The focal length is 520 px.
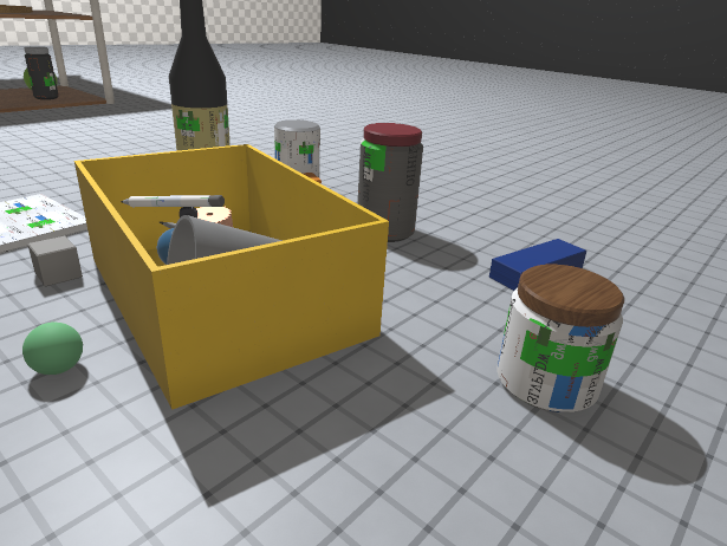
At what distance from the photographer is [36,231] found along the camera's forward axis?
0.66 metres

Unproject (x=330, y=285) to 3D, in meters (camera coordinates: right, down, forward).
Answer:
(-0.028, 0.011, 0.449)

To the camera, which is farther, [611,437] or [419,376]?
[419,376]

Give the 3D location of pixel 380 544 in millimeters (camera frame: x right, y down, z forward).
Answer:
(10, 162, 315)

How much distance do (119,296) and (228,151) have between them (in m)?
0.24

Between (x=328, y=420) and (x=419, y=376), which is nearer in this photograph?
(x=328, y=420)

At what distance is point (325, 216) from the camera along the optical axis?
1.765 ft

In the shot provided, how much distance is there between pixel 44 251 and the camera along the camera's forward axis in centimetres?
55.5

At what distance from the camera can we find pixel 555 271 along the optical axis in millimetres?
436

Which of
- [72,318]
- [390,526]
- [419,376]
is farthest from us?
[72,318]

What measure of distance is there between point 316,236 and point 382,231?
0.220 feet

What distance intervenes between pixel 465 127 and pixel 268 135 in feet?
1.83

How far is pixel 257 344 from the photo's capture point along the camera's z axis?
16.91 inches

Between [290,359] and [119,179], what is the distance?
313mm

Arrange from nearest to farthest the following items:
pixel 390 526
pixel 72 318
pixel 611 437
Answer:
pixel 390 526 → pixel 611 437 → pixel 72 318

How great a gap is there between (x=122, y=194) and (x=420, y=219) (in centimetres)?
41.3

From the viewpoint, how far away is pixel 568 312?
384 millimetres

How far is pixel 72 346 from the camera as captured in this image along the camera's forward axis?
16.79 inches

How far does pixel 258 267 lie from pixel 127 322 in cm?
18.8

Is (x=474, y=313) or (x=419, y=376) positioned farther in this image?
(x=474, y=313)

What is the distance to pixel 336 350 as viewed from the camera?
1.593ft

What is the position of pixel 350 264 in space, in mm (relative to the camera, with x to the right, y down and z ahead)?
(-11, -8, 452)

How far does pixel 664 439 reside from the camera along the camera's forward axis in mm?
405
